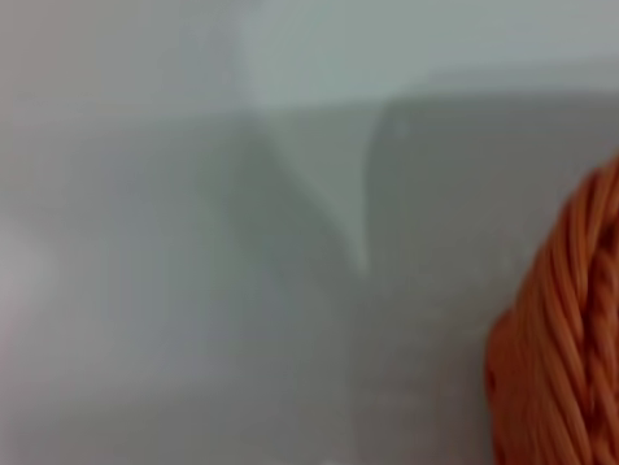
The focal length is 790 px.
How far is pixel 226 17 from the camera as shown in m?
0.238

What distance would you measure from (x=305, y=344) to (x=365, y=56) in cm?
9.0

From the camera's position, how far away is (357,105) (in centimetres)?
24.3

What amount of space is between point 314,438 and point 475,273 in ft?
0.231

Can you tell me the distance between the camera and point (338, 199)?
0.786 ft

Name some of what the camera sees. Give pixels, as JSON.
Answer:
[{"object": "basket", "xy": [579, 331]}]

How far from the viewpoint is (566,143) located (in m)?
0.254

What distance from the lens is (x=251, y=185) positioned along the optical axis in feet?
0.773

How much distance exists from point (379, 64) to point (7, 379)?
0.141m

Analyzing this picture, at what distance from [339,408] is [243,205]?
6.6cm

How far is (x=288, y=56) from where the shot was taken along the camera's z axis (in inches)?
9.46

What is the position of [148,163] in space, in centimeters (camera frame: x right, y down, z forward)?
(-4.7, -2.0, 23.2)

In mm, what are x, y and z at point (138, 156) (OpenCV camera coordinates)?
(-50, -22, 232)

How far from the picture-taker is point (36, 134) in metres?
0.229

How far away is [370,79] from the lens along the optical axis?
244 millimetres
